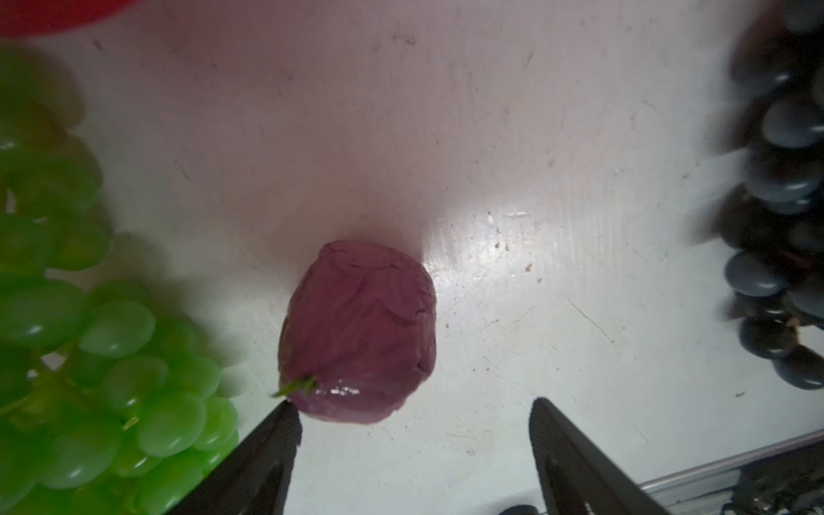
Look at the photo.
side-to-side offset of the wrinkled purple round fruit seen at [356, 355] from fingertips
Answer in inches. 0.7 in to the left
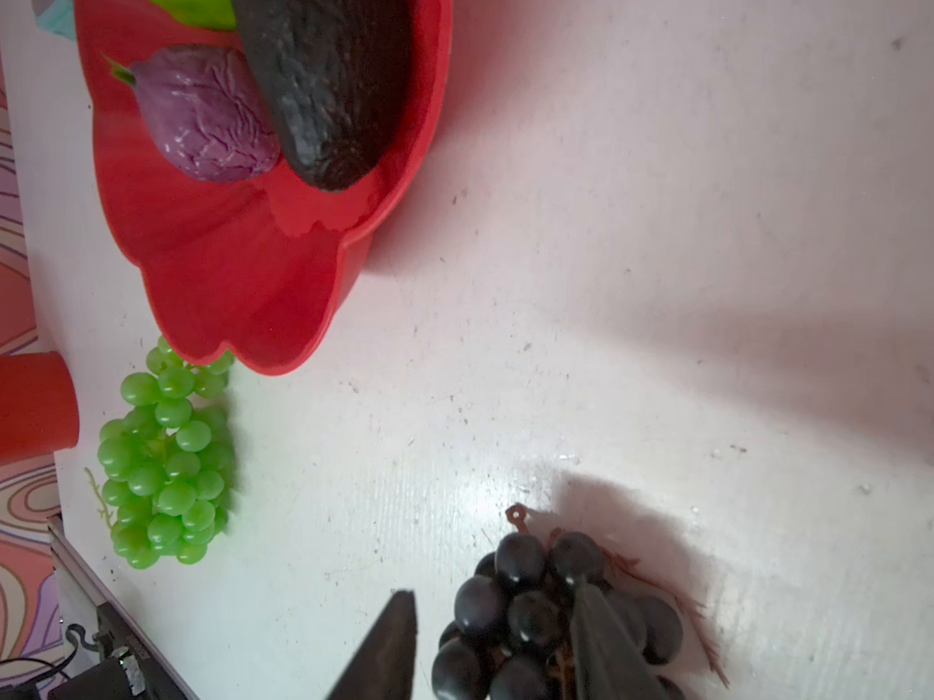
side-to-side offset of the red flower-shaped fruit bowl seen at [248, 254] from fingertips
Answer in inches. 5.5 in to the left
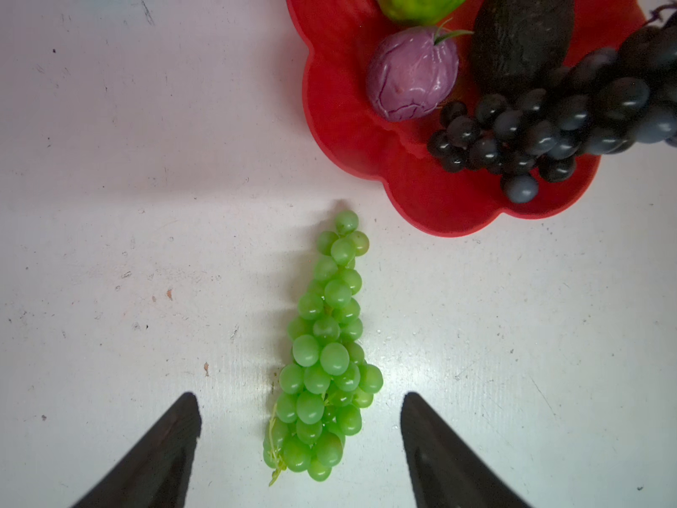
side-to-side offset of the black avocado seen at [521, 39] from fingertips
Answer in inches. 5.9 in to the right
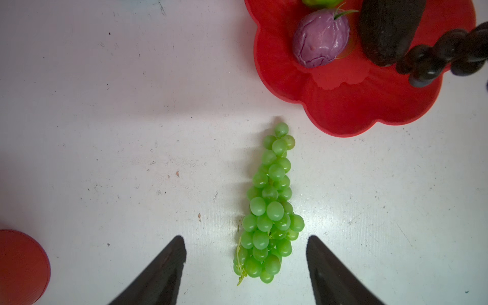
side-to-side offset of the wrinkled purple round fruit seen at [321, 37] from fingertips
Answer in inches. 3.2 in to the right
